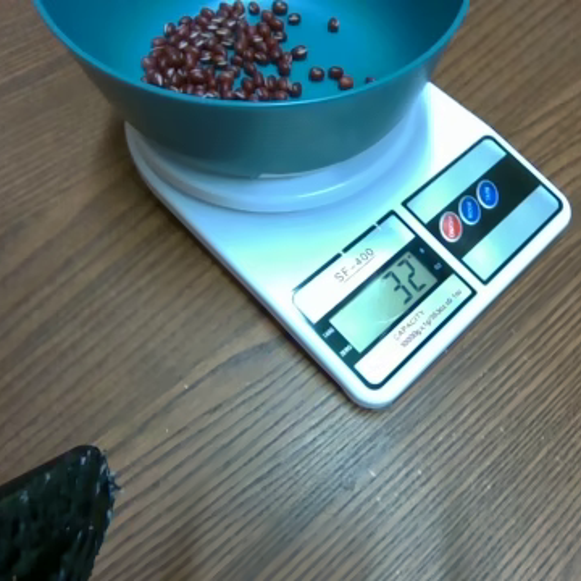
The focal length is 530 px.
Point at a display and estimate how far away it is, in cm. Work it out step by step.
Pixel: (401, 284)
Opposite edges: (368, 285), (398, 317)
Size in the image = sqrt((398 - 368)^2 + (317 - 285)^2) = 44 px
Actual size ≈ 1.9 cm
Distance = focal length * actual size / size in the image = 530 * 1.9 / 44 = 22.9 cm
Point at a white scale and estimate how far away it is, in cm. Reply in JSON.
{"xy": [378, 244], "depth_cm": 24.0}
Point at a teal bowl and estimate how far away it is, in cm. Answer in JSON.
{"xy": [271, 137], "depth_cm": 18.3}
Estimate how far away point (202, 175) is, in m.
0.225
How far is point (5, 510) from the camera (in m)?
0.069
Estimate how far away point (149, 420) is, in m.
0.217
